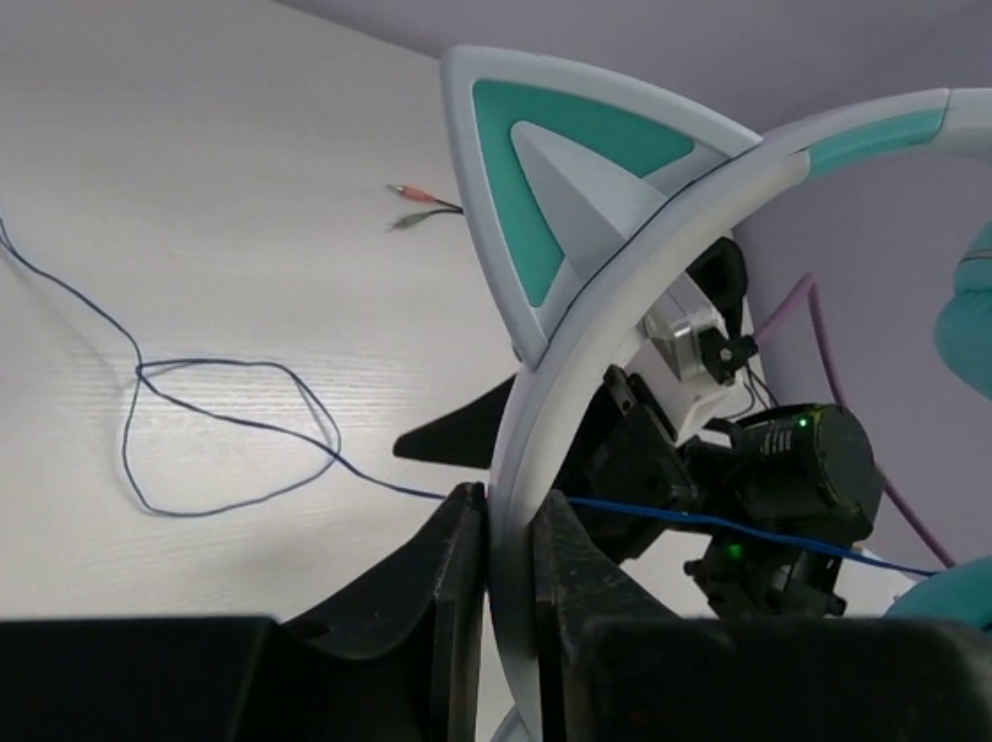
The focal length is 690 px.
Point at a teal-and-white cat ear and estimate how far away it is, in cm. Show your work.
Pixel: (573, 152)
Edges: (446, 55), (628, 235)
Size in the image = sqrt((628 - 446)**2 + (235 - 55)**2) = 256 px
True size ~ 4.1 cm
Depth = focal length * true size / size in the image = 690 * 4.1 / 256 = 11.1 cm
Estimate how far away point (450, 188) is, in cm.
66.1
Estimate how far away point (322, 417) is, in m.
0.529
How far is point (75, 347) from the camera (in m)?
0.432
